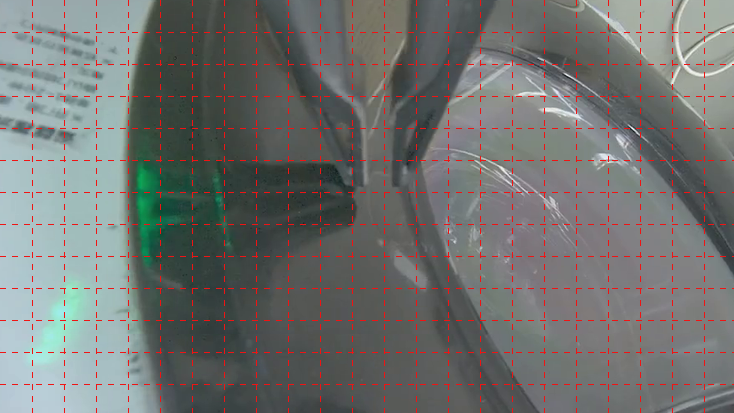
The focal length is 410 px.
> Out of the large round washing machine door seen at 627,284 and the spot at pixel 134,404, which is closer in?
the spot at pixel 134,404
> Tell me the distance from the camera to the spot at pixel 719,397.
0.225 metres
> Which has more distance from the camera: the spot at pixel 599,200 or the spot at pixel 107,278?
the spot at pixel 599,200
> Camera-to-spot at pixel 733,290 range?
0.284 metres
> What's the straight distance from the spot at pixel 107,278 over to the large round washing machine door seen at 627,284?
0.304 metres
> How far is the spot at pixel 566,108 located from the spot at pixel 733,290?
0.185 metres
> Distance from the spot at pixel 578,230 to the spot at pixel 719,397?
0.128 metres
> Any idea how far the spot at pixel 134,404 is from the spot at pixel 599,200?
0.322 metres
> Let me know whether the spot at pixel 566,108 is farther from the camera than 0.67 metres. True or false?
false
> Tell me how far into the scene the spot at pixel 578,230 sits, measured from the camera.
0.291 metres
